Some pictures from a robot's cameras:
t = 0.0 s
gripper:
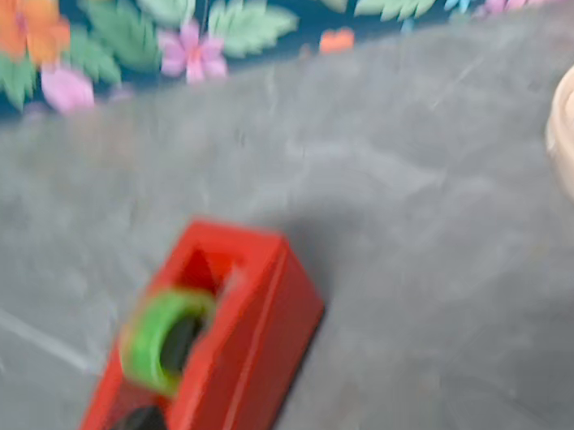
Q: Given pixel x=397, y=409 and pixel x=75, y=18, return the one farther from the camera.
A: pixel x=75, y=18
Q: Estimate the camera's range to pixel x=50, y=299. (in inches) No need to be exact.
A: approximately 16 inches
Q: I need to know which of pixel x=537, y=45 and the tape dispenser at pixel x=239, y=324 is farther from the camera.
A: pixel x=537, y=45
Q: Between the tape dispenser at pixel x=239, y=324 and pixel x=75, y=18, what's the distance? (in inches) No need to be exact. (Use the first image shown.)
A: approximately 14 inches
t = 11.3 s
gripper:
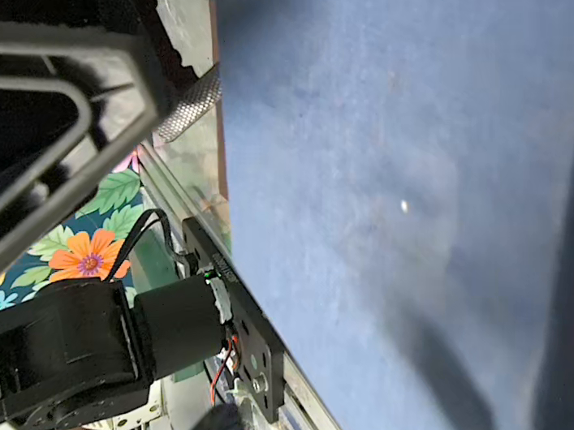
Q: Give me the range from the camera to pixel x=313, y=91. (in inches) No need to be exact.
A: approximately 4 inches
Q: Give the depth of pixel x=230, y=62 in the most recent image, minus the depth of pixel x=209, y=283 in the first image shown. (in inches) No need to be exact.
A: -6 inches
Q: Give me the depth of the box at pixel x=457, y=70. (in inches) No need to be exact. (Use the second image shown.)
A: approximately 3 inches
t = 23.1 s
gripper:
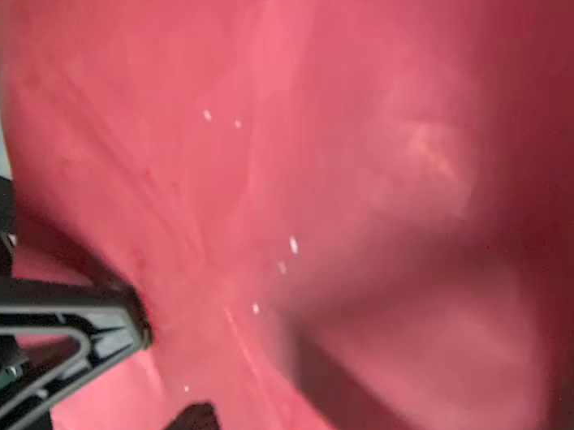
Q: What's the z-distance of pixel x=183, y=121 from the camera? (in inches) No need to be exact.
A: approximately 5 inches
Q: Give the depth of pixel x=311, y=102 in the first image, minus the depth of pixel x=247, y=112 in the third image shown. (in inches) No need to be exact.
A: 13 inches
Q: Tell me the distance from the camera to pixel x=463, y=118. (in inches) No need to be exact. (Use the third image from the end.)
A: approximately 15 inches
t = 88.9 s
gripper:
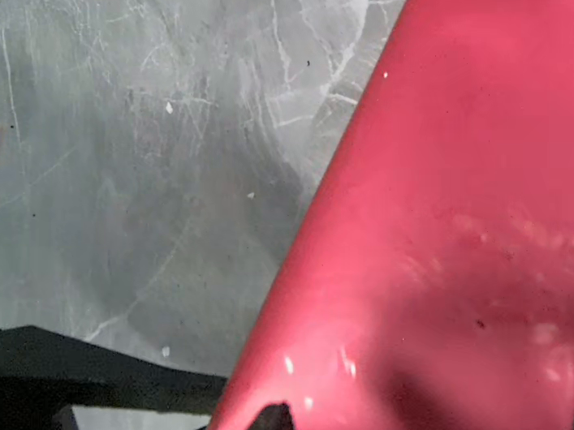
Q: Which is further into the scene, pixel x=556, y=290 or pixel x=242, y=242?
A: pixel x=242, y=242
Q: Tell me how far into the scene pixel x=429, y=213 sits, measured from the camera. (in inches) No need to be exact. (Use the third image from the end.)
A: approximately 3 inches
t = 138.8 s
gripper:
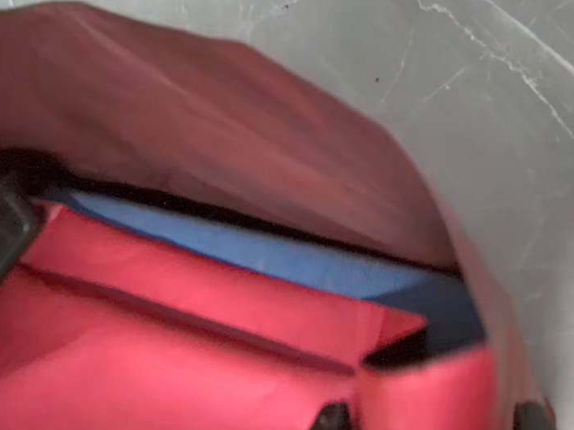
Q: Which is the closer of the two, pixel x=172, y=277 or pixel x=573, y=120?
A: pixel x=172, y=277
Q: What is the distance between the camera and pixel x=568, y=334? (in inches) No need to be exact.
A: approximately 8 inches
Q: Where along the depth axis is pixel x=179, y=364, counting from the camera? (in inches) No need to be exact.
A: approximately 5 inches
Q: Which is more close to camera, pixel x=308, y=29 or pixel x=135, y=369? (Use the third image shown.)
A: pixel x=308, y=29
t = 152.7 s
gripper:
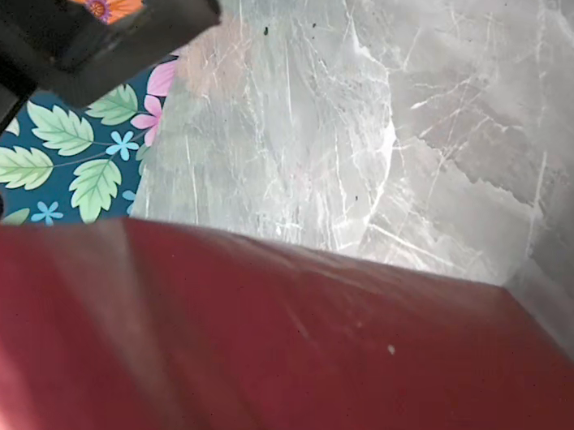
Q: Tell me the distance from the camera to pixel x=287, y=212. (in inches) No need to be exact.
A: approximately 14 inches
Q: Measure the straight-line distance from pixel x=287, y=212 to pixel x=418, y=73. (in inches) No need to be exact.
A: approximately 5 inches
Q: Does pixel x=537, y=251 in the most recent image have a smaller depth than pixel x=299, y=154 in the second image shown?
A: no
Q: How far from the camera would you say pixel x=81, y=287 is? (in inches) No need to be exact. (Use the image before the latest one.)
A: approximately 6 inches
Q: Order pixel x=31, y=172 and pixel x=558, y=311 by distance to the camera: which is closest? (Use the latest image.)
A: pixel x=558, y=311
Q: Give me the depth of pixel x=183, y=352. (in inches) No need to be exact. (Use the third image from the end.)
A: approximately 10 inches
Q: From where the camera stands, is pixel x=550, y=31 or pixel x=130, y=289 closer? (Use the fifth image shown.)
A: pixel x=130, y=289
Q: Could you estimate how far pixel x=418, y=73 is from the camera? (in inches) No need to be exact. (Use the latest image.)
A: approximately 10 inches
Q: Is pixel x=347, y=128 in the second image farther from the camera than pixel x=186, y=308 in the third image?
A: no
